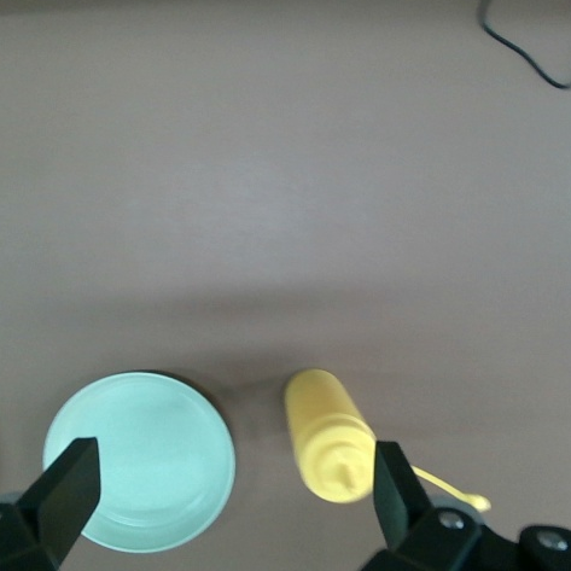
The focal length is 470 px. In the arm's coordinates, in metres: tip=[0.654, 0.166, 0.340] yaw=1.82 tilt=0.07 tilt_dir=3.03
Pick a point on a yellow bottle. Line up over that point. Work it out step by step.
Yellow bottle: at (331, 436)
Going straight down, the gripper lands at: (251, 323)
Gap right in the picture ~ 0.061 m
Gap up in the picture ~ -0.064 m
Picture right, in the arm's axes = (cos(yaw), sin(yaw)) = (cos(1.82), sin(1.82)) = (-0.247, 0.969)
Picture up, in the arm's axes = (-sin(yaw), cos(yaw)) = (-0.969, -0.247)
Move = gap right * picture right + gap up * picture up = 0.061 * (-0.247, 0.969) + (-0.064) * (-0.969, -0.247) = (0.047, 0.075) m
Target = tip + move = (0.654, 0.166) + (0.047, 0.075) = (0.701, 0.241) m
Distance to move = sqrt(0.047**2 + 0.075**2) = 0.089 m
Already lined up (within 0.02 m)? 0.089 >= 0.02, so no
